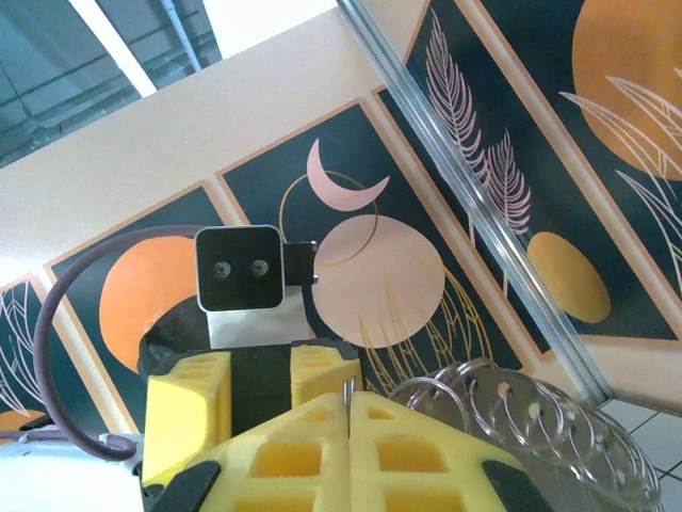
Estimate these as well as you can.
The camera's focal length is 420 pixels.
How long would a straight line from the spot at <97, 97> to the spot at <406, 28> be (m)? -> Somewhere around 2.705 metres.
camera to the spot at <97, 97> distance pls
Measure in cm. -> Somewhere near 274.2 centimetres.
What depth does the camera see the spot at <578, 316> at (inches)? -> Depth: 29.4 inches.
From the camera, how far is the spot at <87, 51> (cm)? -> The spot at <87, 51> sits about 255.1 centimetres away.
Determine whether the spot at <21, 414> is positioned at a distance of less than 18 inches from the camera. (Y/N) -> N
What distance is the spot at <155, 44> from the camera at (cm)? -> I'd estimate 271.5 centimetres.
